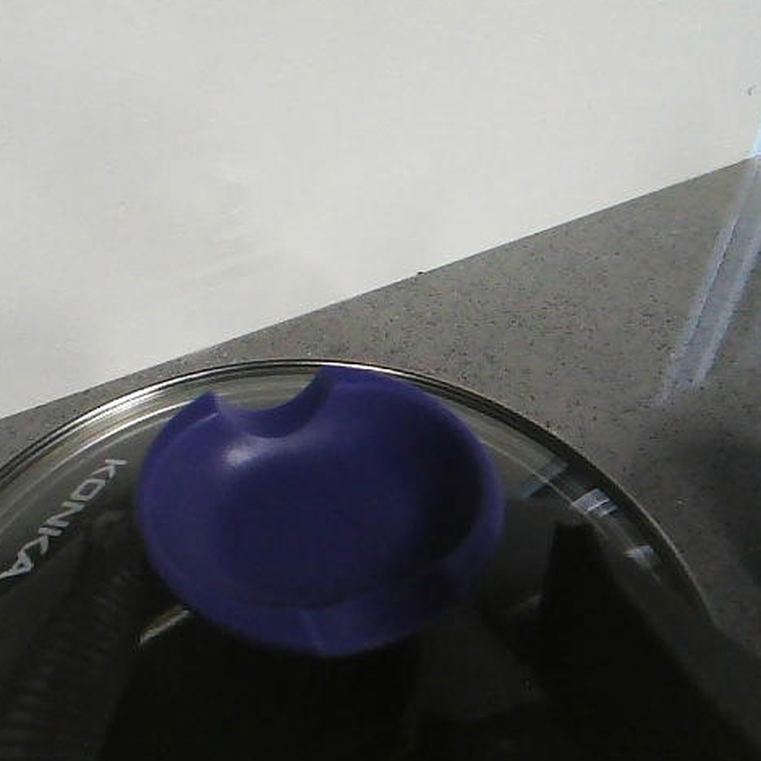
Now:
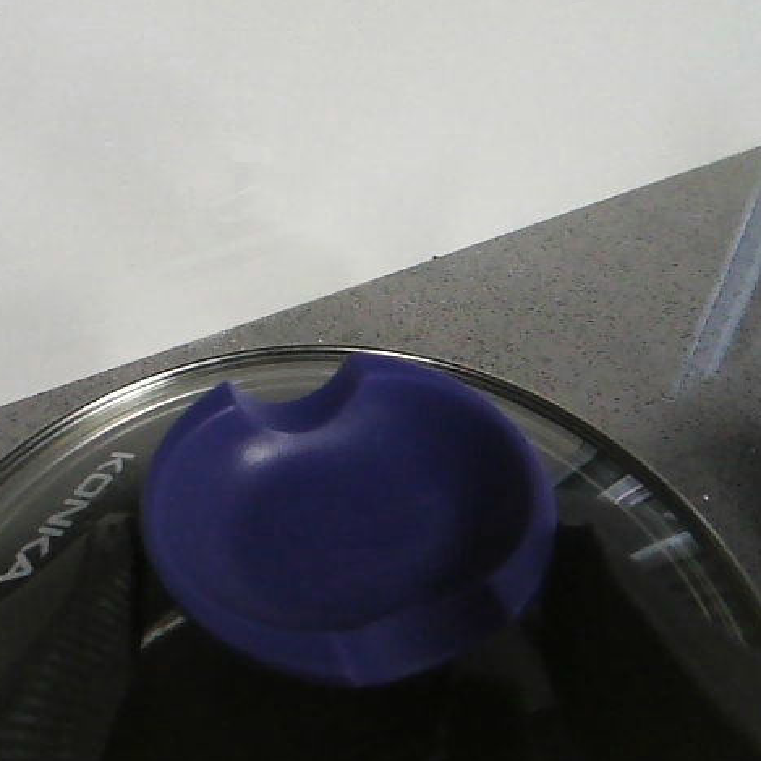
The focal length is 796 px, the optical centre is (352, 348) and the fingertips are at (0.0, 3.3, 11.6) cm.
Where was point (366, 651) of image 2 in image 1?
[333, 626]
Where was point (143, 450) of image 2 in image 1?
[134, 457]
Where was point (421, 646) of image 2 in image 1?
[383, 624]
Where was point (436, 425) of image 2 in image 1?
[400, 430]
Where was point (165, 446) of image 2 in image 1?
[154, 450]
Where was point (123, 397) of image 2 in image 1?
[116, 408]
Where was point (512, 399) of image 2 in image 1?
[478, 408]
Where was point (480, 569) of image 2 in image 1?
[433, 555]
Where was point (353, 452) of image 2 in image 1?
[326, 455]
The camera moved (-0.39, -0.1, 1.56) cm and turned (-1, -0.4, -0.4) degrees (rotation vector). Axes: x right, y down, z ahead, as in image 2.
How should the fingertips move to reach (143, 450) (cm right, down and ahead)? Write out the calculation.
Match in image 1: (134, 457)
Lens distortion: small, but the shift is too small to rely on once the turn is undone
Depth by eye ≈ 18.1 cm
Right of the camera = (x − centre x) × depth / focal length = (143 − 352) × 18.1 / 796 = -4.8 cm
Down from the camera = (y − centre y) × depth / focal length = (450 − 348) × 18.1 / 796 = 2.3 cm
From the fingertips = (right, down, depth) − fingertips = (-4.8, 2.3, 18.1) − (0.0, 3.3, 11.6) = (-4.8, -1.0, 6.5) cm
Between the fingers? no
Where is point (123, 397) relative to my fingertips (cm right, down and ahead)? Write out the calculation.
Match in image 1: (116, 408)
Lens distortion: small
Without the rotation = (116, 408) rotated by (1, 0.4, 0.4) degrees = (122, 392)
Parallax in y = 392 − 397 = -5 px, too small to triangulate
Depth by eye ≈ 19.6 cm
Right of the camera = (x − centre x) × depth / focal length = (123 − 352) × 19.6 / 796 = -5.6 cm
Down from the camera = (y − centre y) × depth / focal length = (397 − 348) × 19.6 / 796 = 1.2 cm
From the fingertips = (right, down, depth) − fingertips = (-5.6, 1.2, 19.6) − (0.0, 3.3, 11.6) = (-5.6, -2.1, 8.0) cm
Between the fingers? no
